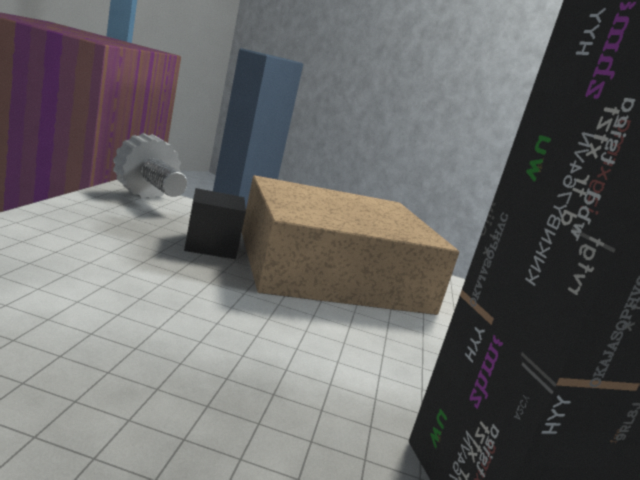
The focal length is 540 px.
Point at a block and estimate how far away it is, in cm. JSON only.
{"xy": [215, 224], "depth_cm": 34.2}
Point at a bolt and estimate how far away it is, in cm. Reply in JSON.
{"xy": [149, 167], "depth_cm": 40.9}
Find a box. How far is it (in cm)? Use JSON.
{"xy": [344, 248], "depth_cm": 31.4}
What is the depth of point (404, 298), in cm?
33.5
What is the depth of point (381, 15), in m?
3.01
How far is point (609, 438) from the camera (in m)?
0.16
